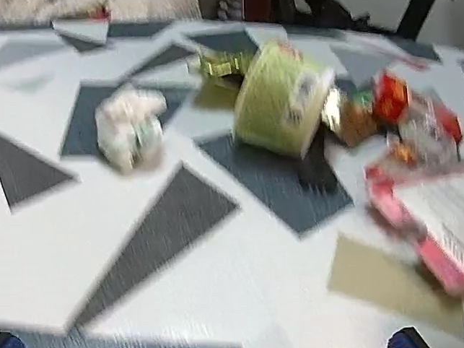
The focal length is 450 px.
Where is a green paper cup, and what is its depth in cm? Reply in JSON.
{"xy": [284, 92], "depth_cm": 28.9}
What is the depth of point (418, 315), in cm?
21.7
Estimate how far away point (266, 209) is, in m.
0.283
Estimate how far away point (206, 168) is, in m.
0.316
